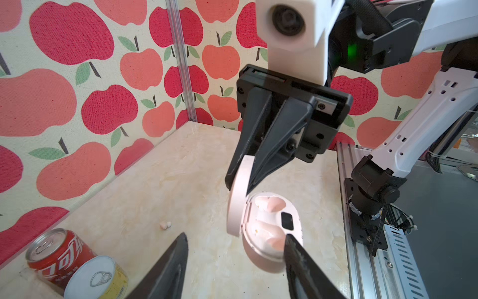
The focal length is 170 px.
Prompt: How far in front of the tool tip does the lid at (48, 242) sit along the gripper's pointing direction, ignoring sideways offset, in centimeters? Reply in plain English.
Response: The approach-axis offset between the TCP and the lid at (48, 242) is 13.0 cm.

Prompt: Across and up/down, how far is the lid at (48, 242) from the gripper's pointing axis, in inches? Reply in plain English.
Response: In the tool frame, pointing the fingers straight at the lid at (48, 242) calls for a shift of 13.0 in left and 7.4 in down.

